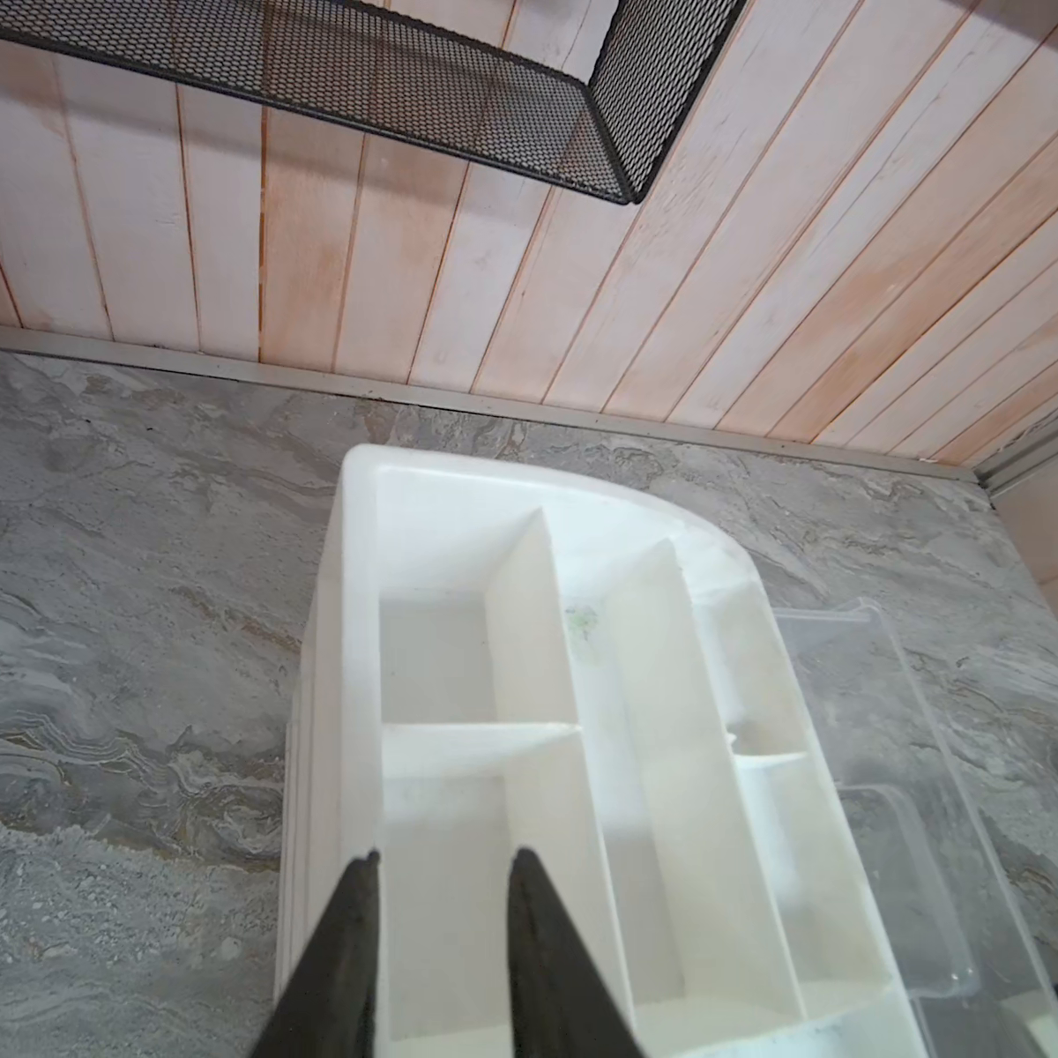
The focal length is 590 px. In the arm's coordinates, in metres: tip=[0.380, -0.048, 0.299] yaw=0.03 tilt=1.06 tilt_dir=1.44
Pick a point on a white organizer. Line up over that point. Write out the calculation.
White organizer: at (548, 689)
Spot straight below the gripper: (310, 925)
Gap right in the image: about 0.042 m
Gap up in the image: about 0.047 m
Image right, in the arm's axes = (cos(yaw), sin(yaw)) = (cos(0.03), sin(0.03)) = (1.000, 0.030)
Image up, in the arm's axes = (-sin(yaw), cos(yaw)) = (-0.030, 1.000)
Move = gap right * image right + gap up * image up = 0.042 * (1.000, 0.030) + 0.047 * (-0.030, 1.000) = (0.041, 0.048) m
New position = tip + move = (0.380, -0.048) + (0.041, 0.048) = (0.421, 0.000) m
Length of the move = sqrt(0.041^2 + 0.048^2) = 0.063 m
Lined up to begin with (within 0.02 m)? 0.063 >= 0.02, so no
